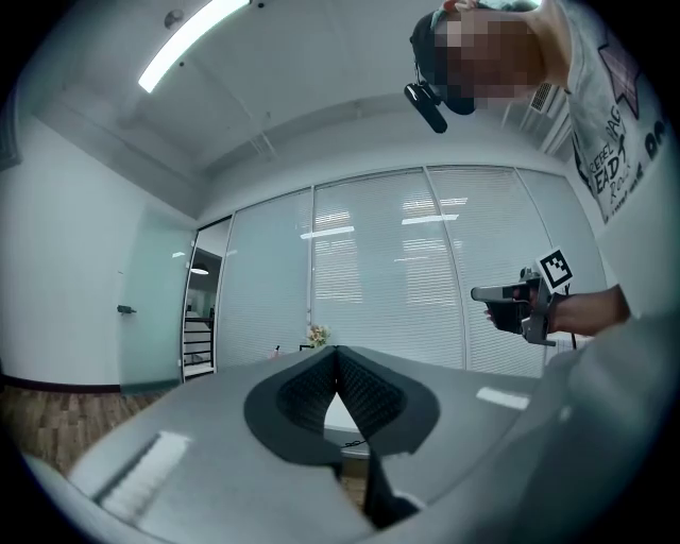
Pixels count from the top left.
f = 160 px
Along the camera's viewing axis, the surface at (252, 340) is 1.29 m out.
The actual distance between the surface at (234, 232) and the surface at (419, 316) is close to 2.08 m.
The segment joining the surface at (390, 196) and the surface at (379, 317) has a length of 1.01 m.
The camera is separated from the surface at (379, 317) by 1.07 m.
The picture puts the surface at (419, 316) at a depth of 1.01 m.
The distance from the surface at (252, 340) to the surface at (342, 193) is 1.59 m.
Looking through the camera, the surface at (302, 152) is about 1.71 m away.
